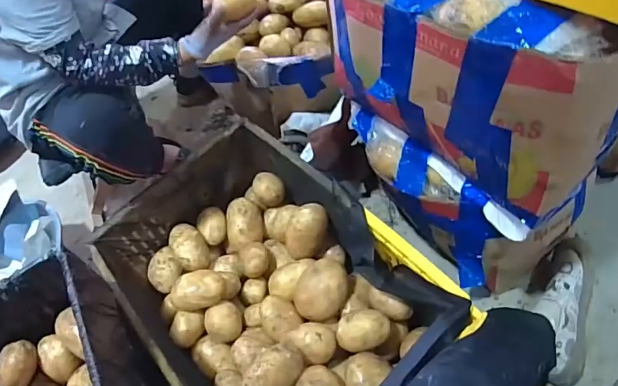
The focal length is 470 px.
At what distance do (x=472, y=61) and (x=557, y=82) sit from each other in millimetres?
93

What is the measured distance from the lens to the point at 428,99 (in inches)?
22.31

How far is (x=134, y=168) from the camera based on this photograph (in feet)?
2.606

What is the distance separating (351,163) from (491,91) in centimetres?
54.3

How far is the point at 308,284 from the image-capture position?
772 mm

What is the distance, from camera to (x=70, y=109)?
74.3 centimetres

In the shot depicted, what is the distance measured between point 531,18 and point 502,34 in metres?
0.044

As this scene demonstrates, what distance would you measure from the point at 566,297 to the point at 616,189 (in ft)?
1.255

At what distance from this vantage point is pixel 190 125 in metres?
1.311

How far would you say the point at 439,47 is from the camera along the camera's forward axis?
0.484m

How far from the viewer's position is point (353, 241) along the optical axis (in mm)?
752

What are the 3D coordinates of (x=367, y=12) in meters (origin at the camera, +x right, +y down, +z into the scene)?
(0.074, -0.222, 0.546)

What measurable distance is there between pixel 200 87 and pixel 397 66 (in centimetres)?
89.7

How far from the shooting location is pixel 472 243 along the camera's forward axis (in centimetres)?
74.8

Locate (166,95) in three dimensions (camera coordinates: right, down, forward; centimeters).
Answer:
(-43.3, -31.2, 140.5)

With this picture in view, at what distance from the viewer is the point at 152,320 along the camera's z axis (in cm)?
78.9

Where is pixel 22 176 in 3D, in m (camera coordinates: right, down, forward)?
(-0.953, -0.087, 1.384)

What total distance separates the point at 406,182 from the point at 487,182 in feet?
0.480
